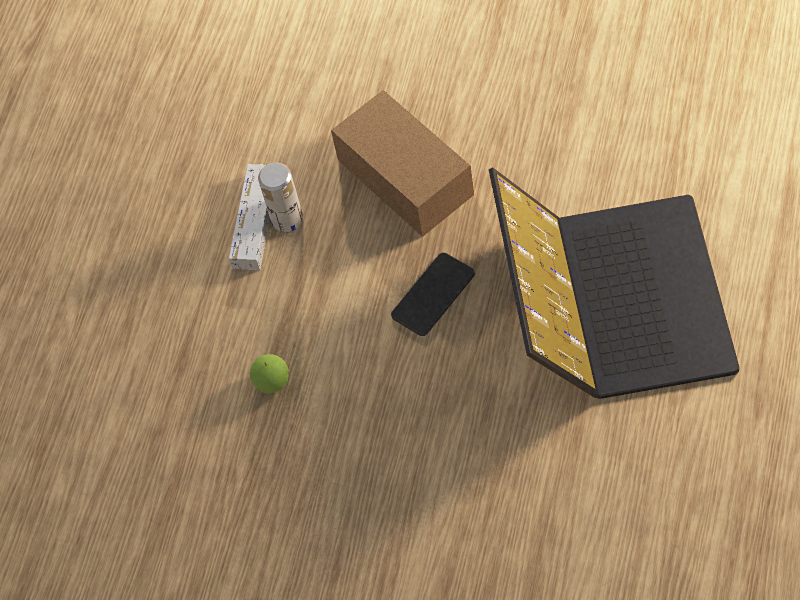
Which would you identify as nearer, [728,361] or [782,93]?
[728,361]

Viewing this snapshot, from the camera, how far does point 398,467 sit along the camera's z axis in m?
2.742

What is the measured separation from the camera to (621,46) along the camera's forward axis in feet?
10.129

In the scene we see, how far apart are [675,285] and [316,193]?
0.613 meters

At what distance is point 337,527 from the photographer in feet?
8.869

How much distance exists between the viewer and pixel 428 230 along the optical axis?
293.9cm

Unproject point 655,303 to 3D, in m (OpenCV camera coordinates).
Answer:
(0.397, 0.005, 2.820)

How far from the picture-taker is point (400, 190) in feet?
9.459

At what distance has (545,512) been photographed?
268.1cm

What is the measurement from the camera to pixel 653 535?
264.5 centimetres

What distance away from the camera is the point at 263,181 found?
2.864m

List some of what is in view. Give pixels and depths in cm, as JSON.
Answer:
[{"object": "phone", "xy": [432, 294], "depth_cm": 287.5}, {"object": "can", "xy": [280, 197], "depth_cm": 287.7}]

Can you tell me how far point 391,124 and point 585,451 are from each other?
0.632 meters

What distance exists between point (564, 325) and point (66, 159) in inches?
36.58

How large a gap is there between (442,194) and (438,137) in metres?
0.100

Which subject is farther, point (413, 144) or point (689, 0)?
point (689, 0)

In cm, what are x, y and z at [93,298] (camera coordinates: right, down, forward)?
(-49.8, -0.2, 294.8)
